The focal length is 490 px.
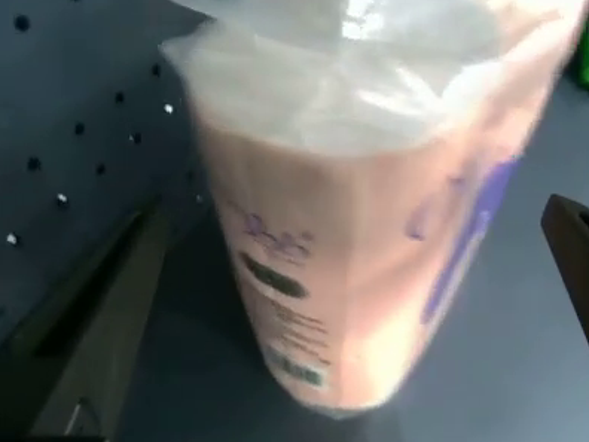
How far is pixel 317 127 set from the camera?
0.103 meters

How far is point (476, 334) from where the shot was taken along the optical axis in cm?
26.1

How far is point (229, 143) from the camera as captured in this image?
109mm

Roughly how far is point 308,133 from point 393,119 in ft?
0.063

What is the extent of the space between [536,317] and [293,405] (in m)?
0.143

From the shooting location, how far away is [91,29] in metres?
0.210

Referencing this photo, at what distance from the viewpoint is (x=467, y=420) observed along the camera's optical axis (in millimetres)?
234

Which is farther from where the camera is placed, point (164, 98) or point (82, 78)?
point (164, 98)

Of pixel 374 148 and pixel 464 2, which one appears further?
pixel 464 2

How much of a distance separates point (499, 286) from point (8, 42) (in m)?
0.265

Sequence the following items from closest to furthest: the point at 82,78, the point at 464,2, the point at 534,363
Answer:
the point at 464,2 < the point at 82,78 < the point at 534,363

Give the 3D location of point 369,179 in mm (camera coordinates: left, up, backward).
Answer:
(-17, 9, -107)

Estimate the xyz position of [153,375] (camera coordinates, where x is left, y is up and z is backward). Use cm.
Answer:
(7.6, -8.5, -26.6)

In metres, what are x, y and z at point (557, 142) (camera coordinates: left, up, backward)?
(-0.195, 0.058, -0.349)

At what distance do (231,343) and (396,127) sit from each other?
0.200 meters

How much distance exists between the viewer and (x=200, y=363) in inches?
10.54

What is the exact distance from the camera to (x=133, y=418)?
253 mm

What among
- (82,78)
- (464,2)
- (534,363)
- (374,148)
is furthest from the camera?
(534,363)

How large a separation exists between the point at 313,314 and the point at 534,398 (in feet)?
0.503

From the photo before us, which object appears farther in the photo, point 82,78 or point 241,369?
point 241,369

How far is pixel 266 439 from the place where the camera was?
23.9 cm

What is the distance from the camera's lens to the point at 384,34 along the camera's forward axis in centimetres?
11.9

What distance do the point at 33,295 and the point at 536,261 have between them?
27.5cm
